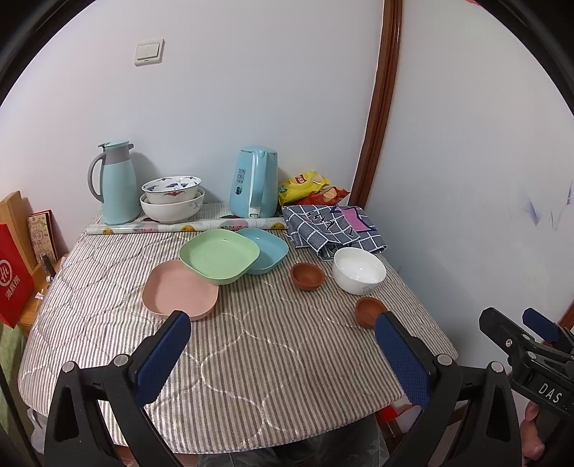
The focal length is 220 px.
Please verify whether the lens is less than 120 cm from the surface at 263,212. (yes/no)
Yes.
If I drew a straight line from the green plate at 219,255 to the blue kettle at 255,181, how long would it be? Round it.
21 cm.
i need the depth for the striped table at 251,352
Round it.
31 cm.
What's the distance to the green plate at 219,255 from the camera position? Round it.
44 cm.
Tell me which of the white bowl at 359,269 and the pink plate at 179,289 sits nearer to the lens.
The pink plate.
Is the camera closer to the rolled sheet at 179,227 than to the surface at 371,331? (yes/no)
No.
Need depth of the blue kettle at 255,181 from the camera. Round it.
52 cm.
